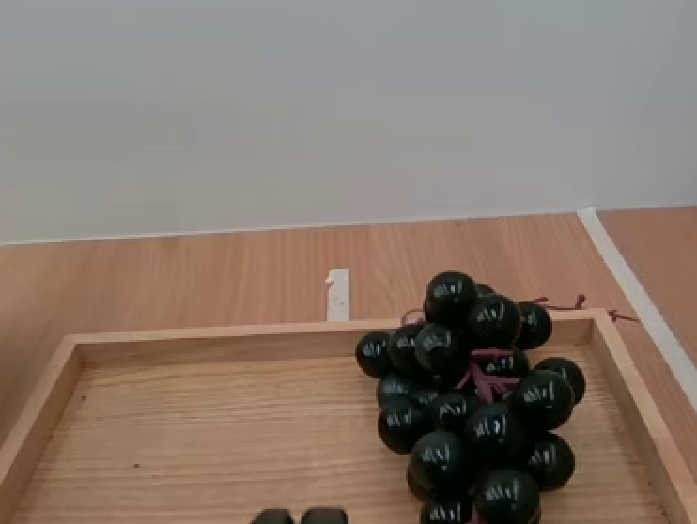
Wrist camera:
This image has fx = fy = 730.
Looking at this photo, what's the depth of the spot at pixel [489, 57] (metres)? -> Approx. 0.439 metres.
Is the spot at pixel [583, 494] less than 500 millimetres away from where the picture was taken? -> Yes.
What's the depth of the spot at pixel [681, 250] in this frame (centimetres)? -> Approx. 43.4 centimetres.
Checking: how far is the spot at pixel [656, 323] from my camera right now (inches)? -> Approx. 14.5 inches.
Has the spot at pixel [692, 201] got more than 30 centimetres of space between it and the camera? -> Yes.
